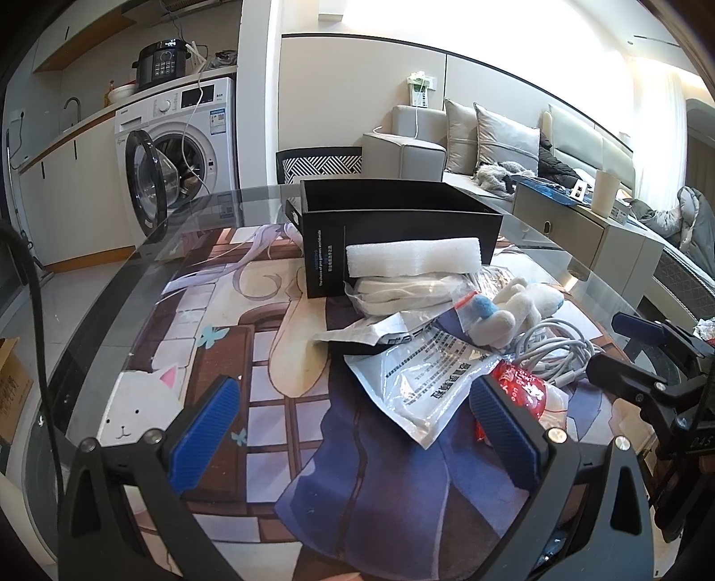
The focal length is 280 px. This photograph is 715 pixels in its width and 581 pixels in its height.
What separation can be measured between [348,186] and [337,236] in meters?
0.119

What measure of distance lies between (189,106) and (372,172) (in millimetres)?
969

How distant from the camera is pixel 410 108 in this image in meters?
1.313

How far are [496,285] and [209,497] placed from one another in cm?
25.6

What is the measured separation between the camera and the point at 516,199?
2.717 ft

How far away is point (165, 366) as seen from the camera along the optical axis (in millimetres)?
156

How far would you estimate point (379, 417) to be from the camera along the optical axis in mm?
142

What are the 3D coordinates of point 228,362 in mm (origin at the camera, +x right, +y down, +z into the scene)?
(-85, 44, 167)

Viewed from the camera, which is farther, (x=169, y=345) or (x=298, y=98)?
(x=298, y=98)

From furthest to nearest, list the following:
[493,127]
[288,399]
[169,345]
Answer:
[493,127], [169,345], [288,399]

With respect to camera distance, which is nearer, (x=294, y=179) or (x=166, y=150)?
(x=166, y=150)

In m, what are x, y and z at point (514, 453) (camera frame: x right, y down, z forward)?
(0.050, 0.049, 0.065)

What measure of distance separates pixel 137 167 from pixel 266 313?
1247 millimetres

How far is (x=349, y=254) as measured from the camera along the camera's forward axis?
0.622 feet

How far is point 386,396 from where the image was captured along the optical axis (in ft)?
0.463

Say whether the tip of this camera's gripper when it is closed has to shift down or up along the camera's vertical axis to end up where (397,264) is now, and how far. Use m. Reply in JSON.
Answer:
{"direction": "up", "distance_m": 0.056}

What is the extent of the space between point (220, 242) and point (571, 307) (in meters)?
0.426

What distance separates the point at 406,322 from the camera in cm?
16.0

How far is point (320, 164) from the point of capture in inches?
60.95

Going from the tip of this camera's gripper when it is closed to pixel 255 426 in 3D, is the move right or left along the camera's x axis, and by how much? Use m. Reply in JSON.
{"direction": "left", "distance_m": 0.055}

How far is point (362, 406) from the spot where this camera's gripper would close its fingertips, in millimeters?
32

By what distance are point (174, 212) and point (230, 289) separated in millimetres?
366

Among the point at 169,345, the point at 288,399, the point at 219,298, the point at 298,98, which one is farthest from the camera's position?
the point at 298,98

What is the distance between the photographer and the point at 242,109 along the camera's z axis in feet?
2.862

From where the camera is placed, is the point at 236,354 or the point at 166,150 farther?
the point at 166,150

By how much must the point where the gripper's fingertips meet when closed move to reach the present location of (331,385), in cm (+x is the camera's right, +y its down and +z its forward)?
(-1.4, 1.8, 2.8)

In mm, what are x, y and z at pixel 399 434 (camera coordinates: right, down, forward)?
(23, 74, 133)
